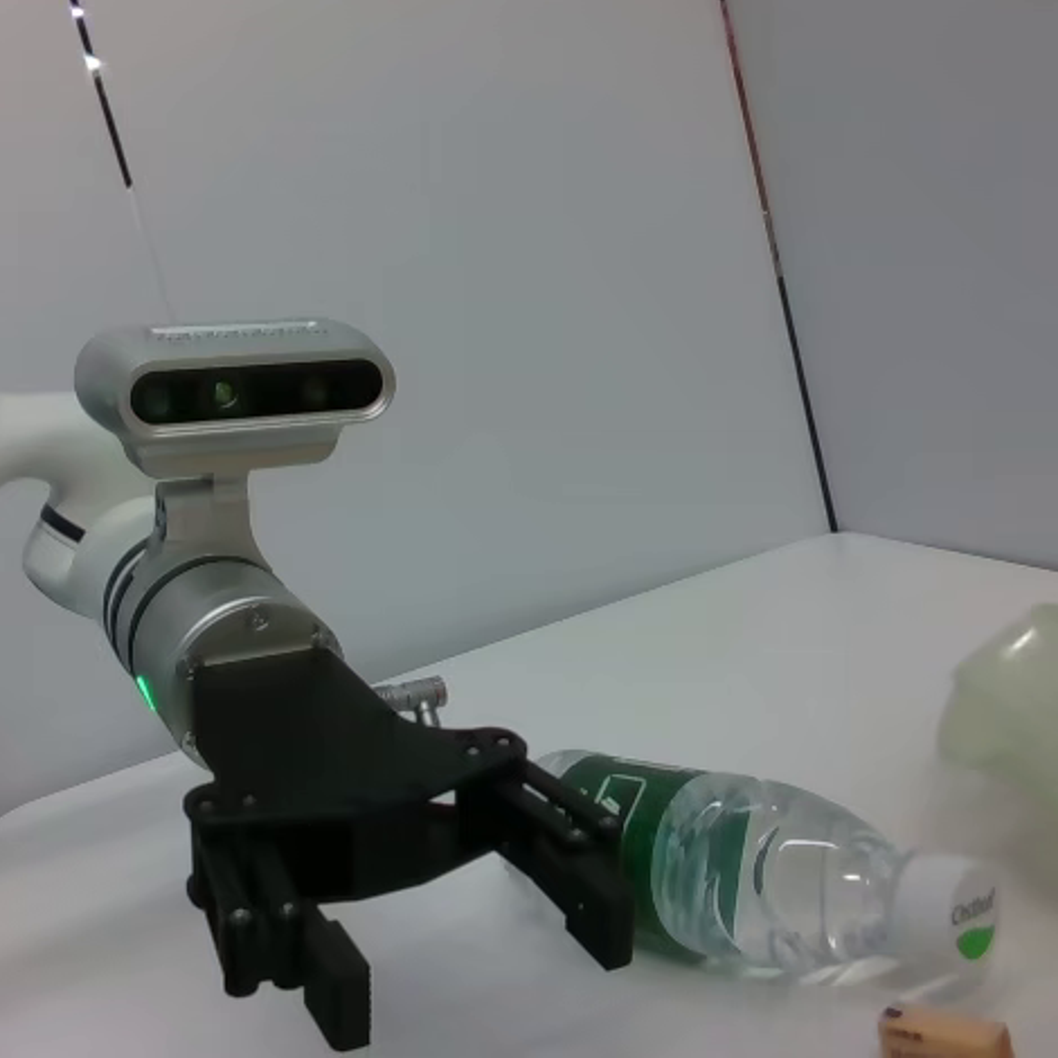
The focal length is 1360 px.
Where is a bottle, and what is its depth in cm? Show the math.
Pixel: (750, 872)
Edges: (748, 966), (776, 784)
Size in pixels = sqrt((776 - 748)**2 + (966 - 784)**2) = 184 px
Physical size ~ 5.8 cm
Distance from the camera = focal length * physical size / size in pixels = 1360 * 5.8 / 184 = 42.9 cm
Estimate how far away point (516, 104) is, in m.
0.87
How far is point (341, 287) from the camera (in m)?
0.87
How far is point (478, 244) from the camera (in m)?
0.88
